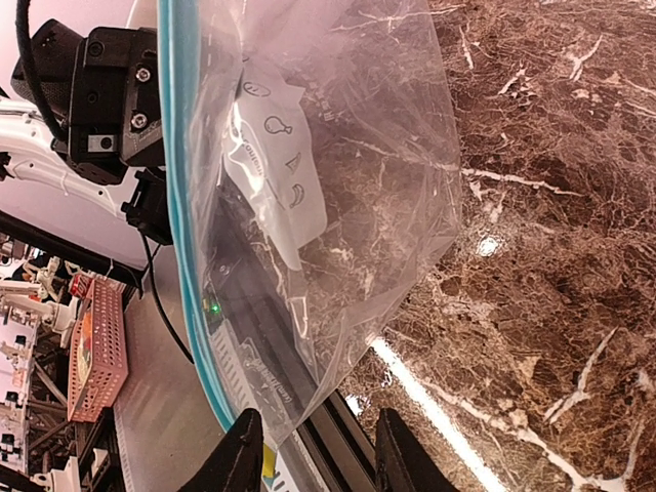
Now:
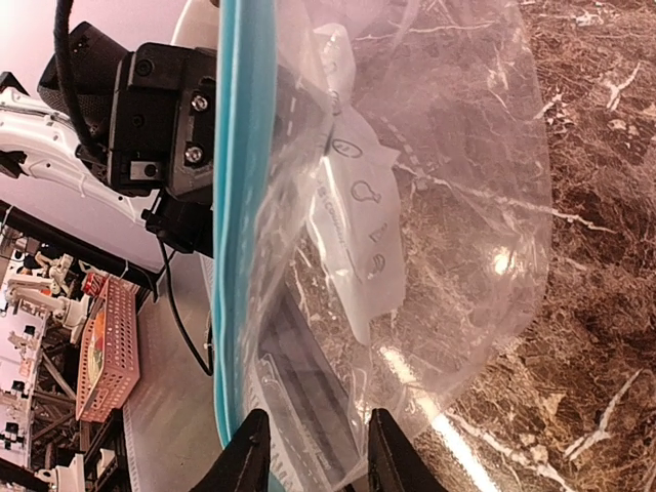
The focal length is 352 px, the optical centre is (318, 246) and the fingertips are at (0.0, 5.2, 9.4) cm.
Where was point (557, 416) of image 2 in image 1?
[533, 379]
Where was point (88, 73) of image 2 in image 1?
[55, 64]
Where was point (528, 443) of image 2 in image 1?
[506, 408]
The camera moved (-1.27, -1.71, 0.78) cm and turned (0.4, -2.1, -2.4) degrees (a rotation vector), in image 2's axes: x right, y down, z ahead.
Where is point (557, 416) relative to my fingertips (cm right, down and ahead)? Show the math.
In image 1: (533, 379)
Lens distortion: too large to triangulate
Depth ≈ 17.1 cm
Right of the camera ≈ 15.3 cm
Down from the camera ≈ 10.9 cm
Offset = (right, down, depth) - fingertips = (15.3, 10.9, 17.1) - (0.0, 5.2, 9.4) = (15.3, 5.7, 7.7) cm
Would closing now pinch that exact spot? no
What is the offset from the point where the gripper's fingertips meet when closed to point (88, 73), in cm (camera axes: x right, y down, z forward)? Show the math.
In image 1: (55, 64)
Lens distortion: too large to triangulate
Depth ≈ 16.0 cm
Right of the camera ≈ -13.7 cm
Down from the camera ≈ -10.3 cm
Offset = (right, down, depth) - fingertips = (-13.7, -10.3, 16.0) - (0.0, 5.2, 9.4) = (-13.7, -15.5, 6.6) cm
Would closing now pinch that exact spot? no
